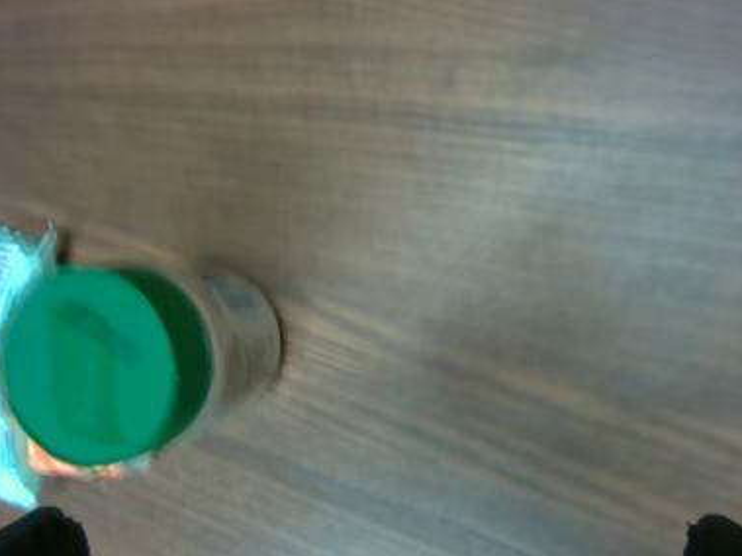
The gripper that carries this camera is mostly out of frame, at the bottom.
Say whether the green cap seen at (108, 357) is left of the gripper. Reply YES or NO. YES.
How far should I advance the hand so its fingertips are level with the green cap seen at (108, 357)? Around 4.0 inches.
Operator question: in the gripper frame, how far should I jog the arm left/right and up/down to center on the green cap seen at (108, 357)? 3.5 inches left; 0.9 inches down.
